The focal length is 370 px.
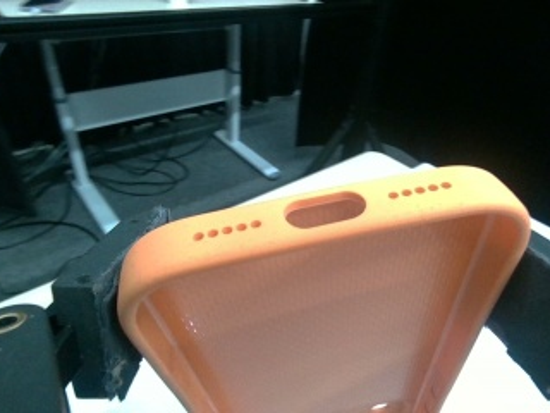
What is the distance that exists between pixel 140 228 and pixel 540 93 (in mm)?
1040

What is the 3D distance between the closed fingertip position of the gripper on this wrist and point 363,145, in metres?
1.632

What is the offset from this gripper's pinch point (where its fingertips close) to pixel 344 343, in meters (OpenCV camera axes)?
(0.005, 0.027, -0.019)

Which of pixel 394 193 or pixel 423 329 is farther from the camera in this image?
pixel 423 329

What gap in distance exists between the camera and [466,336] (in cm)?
8.9

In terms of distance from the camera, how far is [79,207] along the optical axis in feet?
4.865

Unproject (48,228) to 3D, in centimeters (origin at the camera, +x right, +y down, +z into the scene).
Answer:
(-82.8, 7.9, 137.9)

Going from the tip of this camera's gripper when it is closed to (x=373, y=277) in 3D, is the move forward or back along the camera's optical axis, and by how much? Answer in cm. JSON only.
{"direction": "back", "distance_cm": 3.6}

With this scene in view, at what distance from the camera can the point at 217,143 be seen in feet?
6.400

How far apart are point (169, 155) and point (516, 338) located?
184.6 cm

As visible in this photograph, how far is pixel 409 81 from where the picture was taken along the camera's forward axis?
1274 millimetres

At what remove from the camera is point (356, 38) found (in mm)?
1499

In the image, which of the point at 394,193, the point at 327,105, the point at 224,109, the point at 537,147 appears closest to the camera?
the point at 394,193

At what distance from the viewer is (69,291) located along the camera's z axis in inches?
2.59

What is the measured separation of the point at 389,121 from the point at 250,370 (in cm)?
144.8

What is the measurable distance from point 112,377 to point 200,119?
85.36 inches

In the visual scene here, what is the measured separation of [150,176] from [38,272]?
61.2 cm

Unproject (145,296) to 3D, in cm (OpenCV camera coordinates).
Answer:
(-2.2, 1.6, 6.5)

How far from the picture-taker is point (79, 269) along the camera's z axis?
0.230 ft

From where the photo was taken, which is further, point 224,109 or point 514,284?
point 224,109

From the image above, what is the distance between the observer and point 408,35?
4.071 ft

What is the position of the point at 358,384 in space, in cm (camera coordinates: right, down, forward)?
(2.8, 5.9, 12.3)

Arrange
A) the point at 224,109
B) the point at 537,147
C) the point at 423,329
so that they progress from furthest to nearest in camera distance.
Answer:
the point at 224,109 → the point at 537,147 → the point at 423,329

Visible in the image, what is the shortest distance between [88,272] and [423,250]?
0.064 metres

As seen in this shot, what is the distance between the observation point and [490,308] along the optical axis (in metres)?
0.081

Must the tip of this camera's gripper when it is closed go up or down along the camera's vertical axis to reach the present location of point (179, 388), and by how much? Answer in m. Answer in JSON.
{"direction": "down", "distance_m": 0.034}

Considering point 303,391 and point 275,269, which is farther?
point 303,391
